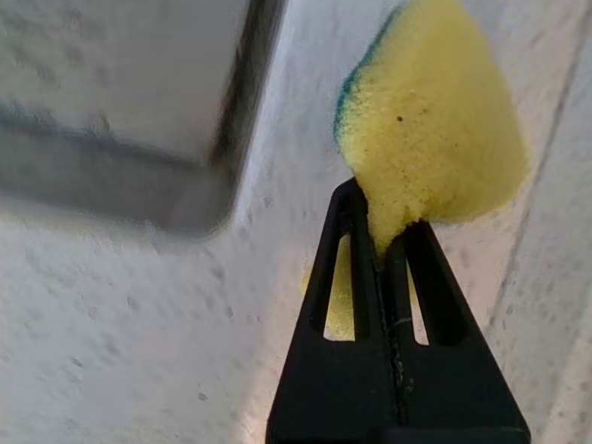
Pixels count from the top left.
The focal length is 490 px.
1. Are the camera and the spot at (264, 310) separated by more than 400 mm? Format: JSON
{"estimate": false}
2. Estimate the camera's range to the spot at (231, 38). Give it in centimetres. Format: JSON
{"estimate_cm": 17.4}
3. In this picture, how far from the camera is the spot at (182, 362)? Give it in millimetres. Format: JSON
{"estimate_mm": 172}
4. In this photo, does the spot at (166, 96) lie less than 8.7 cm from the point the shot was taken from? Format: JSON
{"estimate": false}
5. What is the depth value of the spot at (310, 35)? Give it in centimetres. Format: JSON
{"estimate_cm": 16.8}
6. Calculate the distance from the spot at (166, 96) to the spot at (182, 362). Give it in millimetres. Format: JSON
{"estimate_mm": 94}
